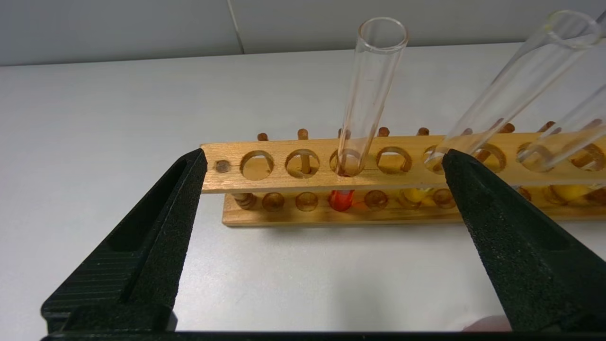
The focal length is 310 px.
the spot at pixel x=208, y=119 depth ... 340 mm.
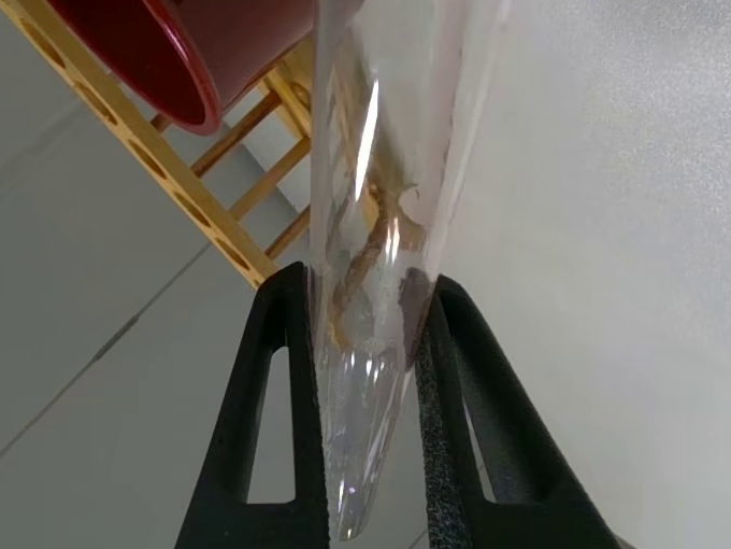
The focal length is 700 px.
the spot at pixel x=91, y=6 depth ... 180 mm.
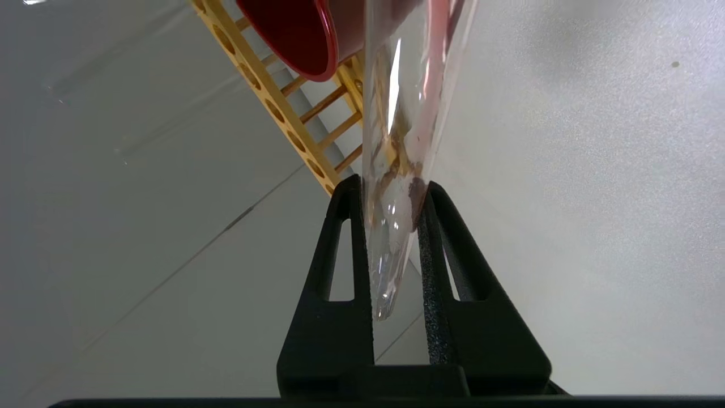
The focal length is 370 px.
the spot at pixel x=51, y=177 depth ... 401 mm.
